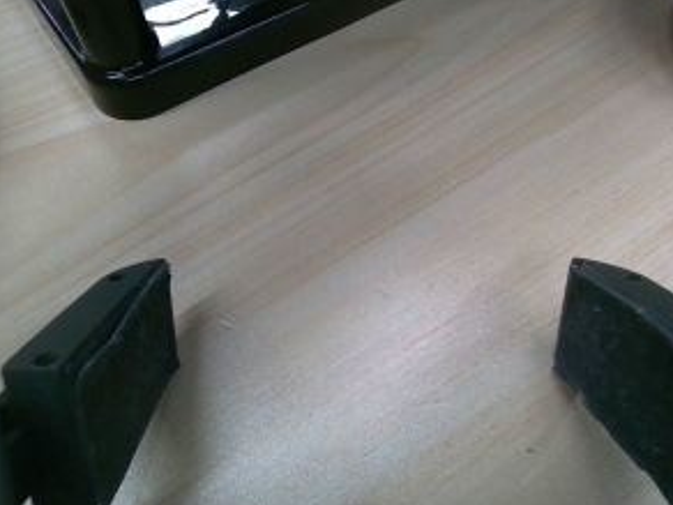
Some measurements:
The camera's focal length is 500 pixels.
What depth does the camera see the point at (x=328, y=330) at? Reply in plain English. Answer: The depth is 10.6 cm.
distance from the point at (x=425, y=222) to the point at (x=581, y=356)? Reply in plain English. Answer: 4.8 cm or so.
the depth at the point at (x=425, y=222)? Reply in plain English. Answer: It's about 12.0 cm away.
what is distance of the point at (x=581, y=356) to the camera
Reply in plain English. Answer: It's roughly 8.4 cm from the lens.
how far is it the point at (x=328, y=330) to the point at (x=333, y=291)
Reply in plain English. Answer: Around 0.9 cm.
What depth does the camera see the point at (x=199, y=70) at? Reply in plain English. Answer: Looks like 13.2 cm.
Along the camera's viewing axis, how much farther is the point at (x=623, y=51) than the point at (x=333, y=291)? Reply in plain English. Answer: Around 4.2 cm deeper.
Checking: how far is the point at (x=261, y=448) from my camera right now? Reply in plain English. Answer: Around 9.4 cm.
